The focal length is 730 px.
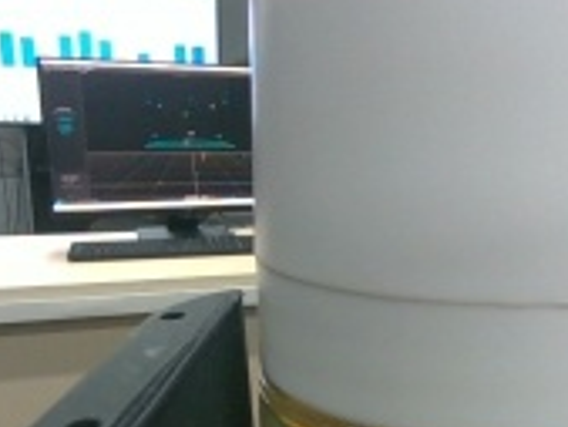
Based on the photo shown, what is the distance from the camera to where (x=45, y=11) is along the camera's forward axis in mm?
3873

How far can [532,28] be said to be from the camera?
2.86 inches

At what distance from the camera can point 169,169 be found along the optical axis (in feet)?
5.566

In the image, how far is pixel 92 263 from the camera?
150.8 cm

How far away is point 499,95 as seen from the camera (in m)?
0.069

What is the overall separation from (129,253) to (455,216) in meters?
1.533

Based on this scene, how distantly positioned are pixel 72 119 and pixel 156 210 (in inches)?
9.62

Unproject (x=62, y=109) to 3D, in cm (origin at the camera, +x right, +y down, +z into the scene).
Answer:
(-44.0, -20.8, 166.3)

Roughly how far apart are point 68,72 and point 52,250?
368 mm

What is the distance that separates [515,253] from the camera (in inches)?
2.43

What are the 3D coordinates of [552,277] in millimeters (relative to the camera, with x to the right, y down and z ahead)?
(24, 6, 62)

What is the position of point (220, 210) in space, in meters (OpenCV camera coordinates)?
(-0.135, -0.005, 1.731)

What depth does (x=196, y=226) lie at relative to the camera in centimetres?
172.5

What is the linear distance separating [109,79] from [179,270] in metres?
0.487

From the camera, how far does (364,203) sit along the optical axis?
67mm

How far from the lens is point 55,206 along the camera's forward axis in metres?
1.667
